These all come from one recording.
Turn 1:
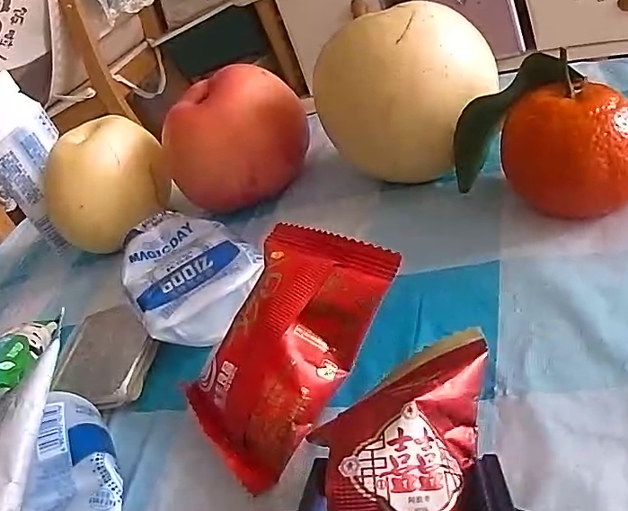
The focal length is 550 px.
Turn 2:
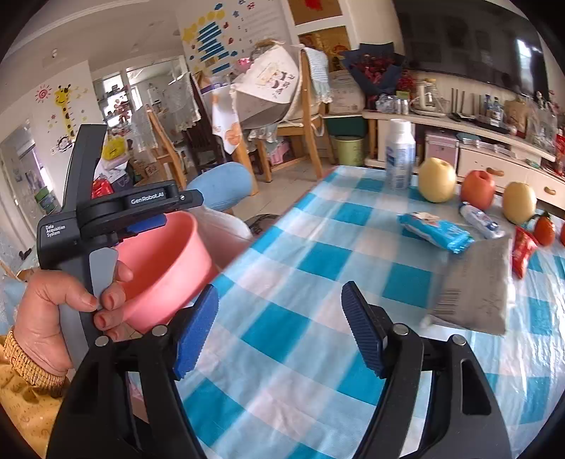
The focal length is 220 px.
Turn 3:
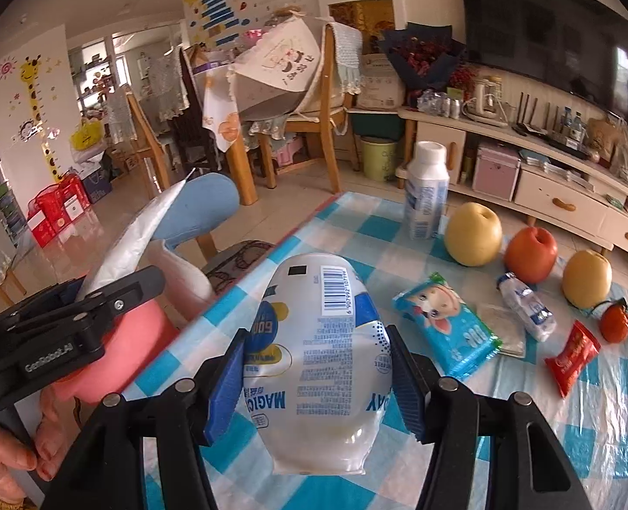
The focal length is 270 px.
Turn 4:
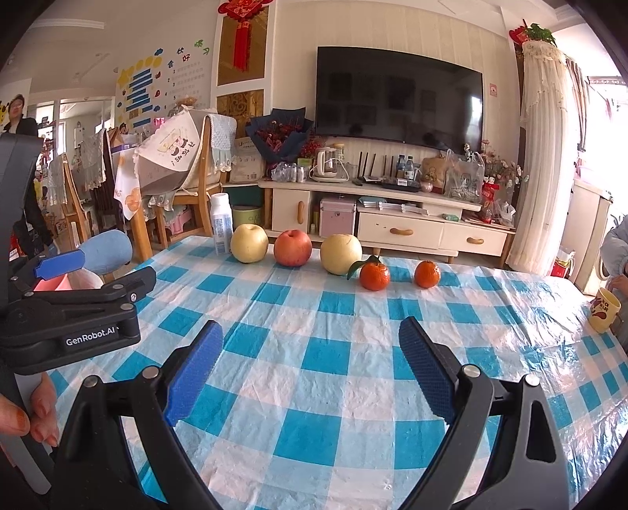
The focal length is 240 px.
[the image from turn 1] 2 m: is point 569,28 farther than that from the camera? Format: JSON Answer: {"answer": false}
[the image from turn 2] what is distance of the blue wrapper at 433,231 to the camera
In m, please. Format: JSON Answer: {"answer_m": 0.223}
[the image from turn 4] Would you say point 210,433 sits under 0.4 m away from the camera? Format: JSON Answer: {"answer": true}
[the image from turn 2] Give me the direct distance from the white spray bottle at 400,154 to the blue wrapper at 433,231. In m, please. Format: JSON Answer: {"answer_m": 0.176}
